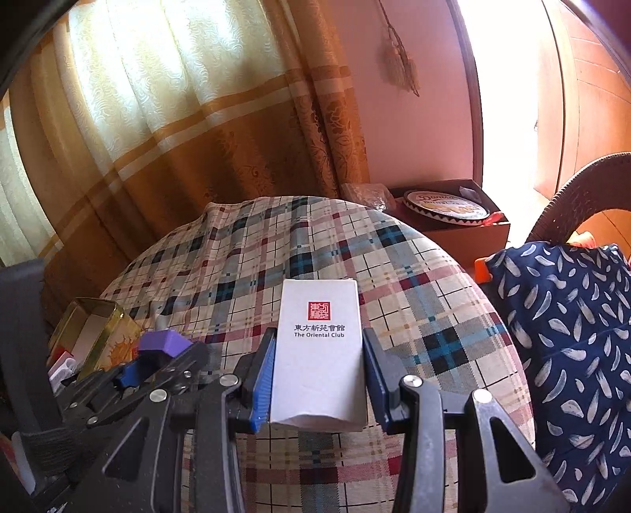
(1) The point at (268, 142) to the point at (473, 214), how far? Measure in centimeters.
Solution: 55.8 centimeters.
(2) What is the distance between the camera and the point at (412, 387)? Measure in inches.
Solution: 2.8 inches.
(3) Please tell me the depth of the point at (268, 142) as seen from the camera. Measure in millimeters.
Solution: 528 millimeters.
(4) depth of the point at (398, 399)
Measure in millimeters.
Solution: 70 millimeters.
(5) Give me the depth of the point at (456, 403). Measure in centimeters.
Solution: 6.6 centimeters.
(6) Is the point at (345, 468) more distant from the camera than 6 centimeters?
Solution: Yes.
